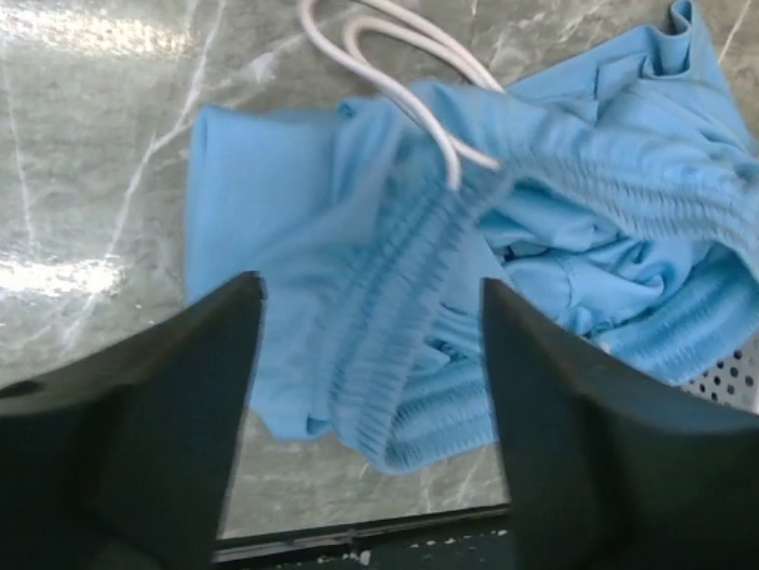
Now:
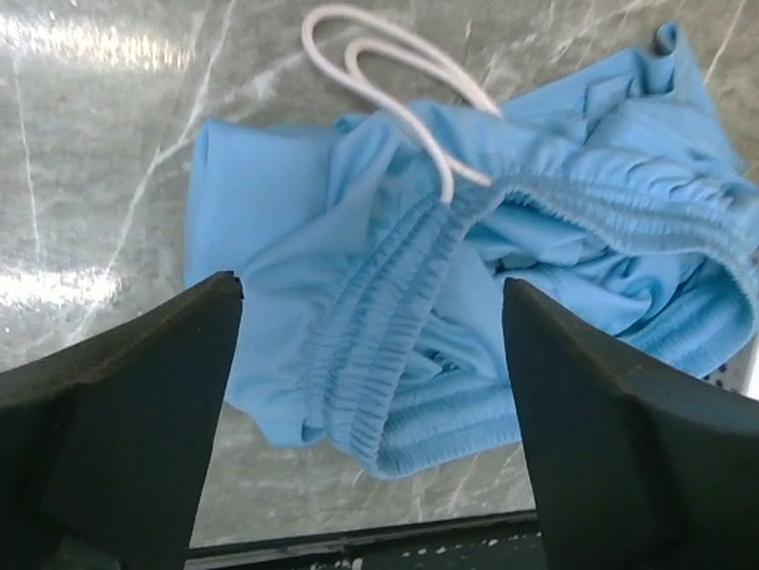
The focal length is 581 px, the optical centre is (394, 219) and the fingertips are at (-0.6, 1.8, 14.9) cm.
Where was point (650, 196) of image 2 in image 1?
[662, 178]
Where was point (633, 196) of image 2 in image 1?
[646, 178]
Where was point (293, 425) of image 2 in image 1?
[298, 419]
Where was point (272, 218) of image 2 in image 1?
[277, 209]
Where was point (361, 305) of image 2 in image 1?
[369, 298]
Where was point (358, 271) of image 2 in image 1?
[365, 263]
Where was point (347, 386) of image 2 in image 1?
[354, 380]
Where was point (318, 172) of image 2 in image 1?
[322, 159]
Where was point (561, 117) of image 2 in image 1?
[571, 98]
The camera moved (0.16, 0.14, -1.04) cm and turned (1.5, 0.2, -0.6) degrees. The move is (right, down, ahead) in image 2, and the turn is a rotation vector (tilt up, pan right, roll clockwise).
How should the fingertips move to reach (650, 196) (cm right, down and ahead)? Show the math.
In image 1: (662, 178)
Lens distortion: small
Without the rotation = (662, 178) rotated by (-1.5, -0.2, 0.6) degrees = (659, 196)
Shift in x = 659 - 650 = 9 px, too small to triangulate
Estimated depth: about 32.3 cm
Right of the camera = (x - centre x) * depth / focal length = (650 - 394) * 32.3 / 581 = 14.2 cm
Down from the camera = (y - centre y) * depth / focal length = (196 - 219) * 32.3 / 581 = -1.3 cm
From the fingertips = (right, down, depth) - fingertips = (14.2, -1.3, 32.3) - (-0.6, 1.8, 14.9) = (14.8, -3.1, 17.4) cm
Between the fingers? no
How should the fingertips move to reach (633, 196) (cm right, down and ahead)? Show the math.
In image 1: (646, 178)
Lens distortion: small
Without the rotation = (646, 178) rotated by (-1.5, -0.2, 0.6) degrees = (644, 196)
Shift in x = 644 - 633 = 11 px
Pixels from centre = 644 - 394 = 250 px
Depth = (focal length * move right - pixels from centre * move ahead) / shift = (581 * 0.16 - 250 * (-1.04)) / 11 = (92.96 - (-260)) / 11 = 352.96 / 11 = 32.1 cm
Right of the camera = (x - centre x) * depth / focal length = (633 - 394) * 32.1 / 581 = 13.2 cm
Down from the camera = (y - centre y) * depth / focal length = (196 - 219) * 32.1 / 581 = -1.3 cm
From the fingertips = (right, down, depth) - fingertips = (13.2, -1.3, 32.1) - (-0.6, 1.8, 14.9) = (13.8, -3.1, 17.2) cm
Between the fingers? no
